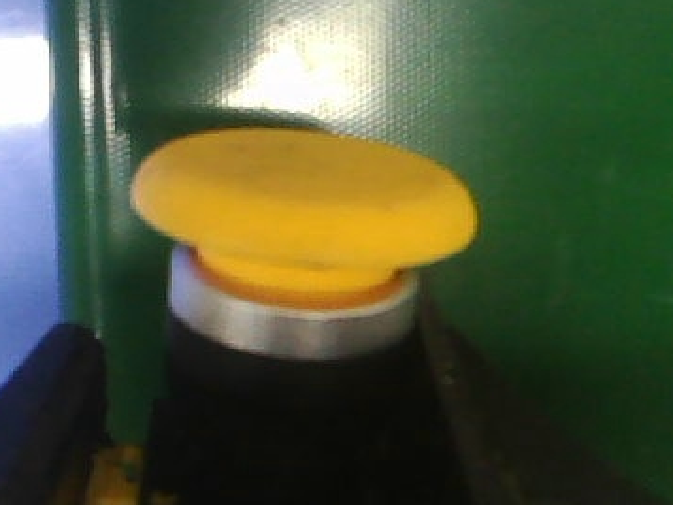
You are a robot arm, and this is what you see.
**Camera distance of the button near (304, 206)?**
roughly 4.2 inches

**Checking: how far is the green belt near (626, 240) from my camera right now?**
roughly 6.4 inches

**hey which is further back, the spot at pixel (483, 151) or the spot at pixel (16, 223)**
the spot at pixel (16, 223)

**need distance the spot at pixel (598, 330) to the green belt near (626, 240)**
roughly 0.6 inches

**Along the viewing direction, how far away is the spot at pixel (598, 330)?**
roughly 6.5 inches

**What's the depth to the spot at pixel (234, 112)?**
roughly 5.8 inches

